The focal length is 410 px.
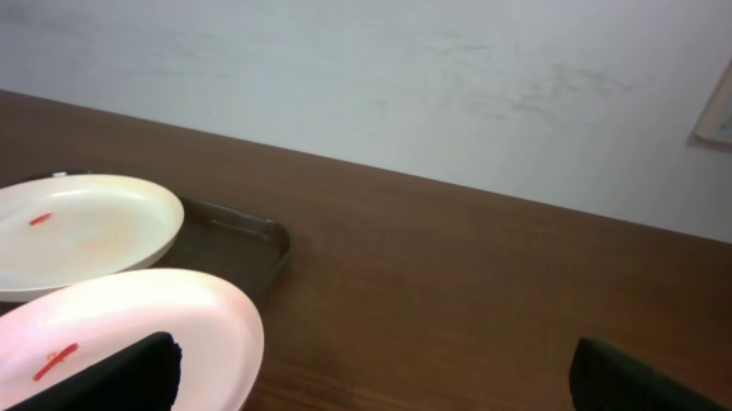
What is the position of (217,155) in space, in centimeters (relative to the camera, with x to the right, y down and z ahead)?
(-21.2, -7.2, 59.2)

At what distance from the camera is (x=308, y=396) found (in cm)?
27.8

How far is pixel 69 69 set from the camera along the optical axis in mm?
664

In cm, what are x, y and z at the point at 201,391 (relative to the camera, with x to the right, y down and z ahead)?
(-10.6, 11.9, 26.5)

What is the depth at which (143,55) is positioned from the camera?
630mm

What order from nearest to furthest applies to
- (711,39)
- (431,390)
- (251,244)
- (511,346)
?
(431,390), (511,346), (251,244), (711,39)

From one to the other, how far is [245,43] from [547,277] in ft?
1.66

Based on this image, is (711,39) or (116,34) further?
(116,34)

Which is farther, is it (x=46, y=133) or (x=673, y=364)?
(x=46, y=133)

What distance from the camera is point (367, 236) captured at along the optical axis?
1.519 feet

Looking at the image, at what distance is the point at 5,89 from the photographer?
0.70m

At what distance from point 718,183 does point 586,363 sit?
25.21 inches

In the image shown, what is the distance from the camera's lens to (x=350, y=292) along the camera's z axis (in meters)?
0.38

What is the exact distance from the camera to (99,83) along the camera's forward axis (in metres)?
0.67

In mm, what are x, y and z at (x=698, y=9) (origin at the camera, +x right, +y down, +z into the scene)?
(388, -229, 469)

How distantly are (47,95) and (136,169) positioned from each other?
1.082 ft

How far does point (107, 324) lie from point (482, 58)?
0.50 metres

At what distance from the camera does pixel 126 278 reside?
316 mm

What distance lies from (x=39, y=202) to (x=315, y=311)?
12.09 inches

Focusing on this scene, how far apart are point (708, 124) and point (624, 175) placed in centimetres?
11.1

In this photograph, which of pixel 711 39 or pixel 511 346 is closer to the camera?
pixel 511 346

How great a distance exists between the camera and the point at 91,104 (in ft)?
2.25

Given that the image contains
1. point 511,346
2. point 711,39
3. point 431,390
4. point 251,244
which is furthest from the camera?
point 711,39
